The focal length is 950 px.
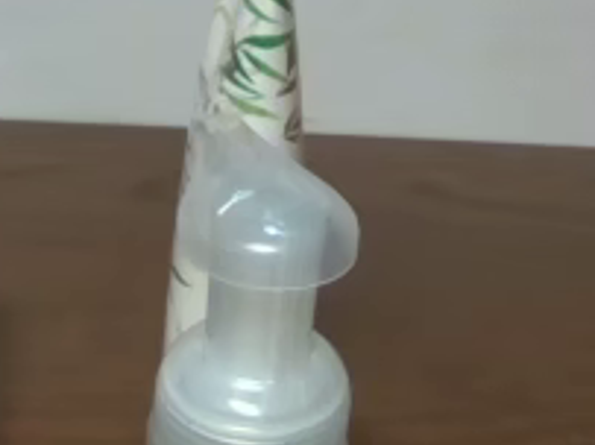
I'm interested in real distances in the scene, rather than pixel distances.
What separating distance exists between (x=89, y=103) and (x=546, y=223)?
0.949 feet

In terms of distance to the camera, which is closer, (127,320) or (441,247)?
(127,320)

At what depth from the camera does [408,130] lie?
630 millimetres

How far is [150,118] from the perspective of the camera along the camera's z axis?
0.611m

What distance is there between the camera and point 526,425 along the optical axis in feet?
1.279

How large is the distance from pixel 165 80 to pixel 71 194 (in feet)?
0.369

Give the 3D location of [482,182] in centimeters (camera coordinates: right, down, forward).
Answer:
(11.3, -2.4, 58.9)

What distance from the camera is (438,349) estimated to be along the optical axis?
1.417ft

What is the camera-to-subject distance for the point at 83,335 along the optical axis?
0.414 m

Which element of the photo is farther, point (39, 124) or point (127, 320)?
point (39, 124)

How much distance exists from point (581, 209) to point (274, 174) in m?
0.425

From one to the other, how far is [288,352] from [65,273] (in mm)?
292

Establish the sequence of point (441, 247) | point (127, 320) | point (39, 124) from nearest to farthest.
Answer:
point (127, 320), point (441, 247), point (39, 124)

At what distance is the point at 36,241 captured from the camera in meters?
0.477

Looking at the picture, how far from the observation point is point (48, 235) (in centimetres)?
48.4

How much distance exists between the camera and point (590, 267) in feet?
1.675

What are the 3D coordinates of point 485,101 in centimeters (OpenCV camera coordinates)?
(12.2, -7.9, 62.4)

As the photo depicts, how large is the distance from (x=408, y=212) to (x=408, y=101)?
10.4 centimetres

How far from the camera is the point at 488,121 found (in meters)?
0.631

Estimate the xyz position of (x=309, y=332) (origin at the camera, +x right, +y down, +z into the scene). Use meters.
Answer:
(0.002, 0.022, 0.186)

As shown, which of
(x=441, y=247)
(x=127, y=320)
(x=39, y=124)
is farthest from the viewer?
(x=39, y=124)

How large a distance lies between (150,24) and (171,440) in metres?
0.426
